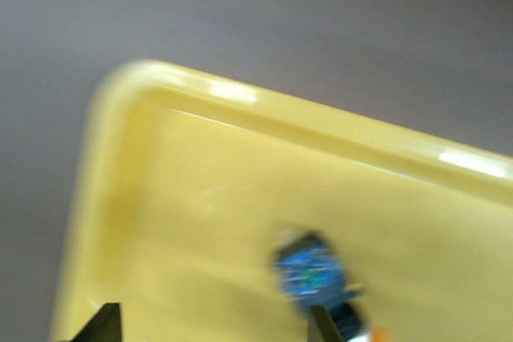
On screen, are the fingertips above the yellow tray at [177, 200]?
No.
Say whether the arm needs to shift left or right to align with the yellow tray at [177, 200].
Left.
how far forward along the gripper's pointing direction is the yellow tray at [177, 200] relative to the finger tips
Around 0.068 metres.
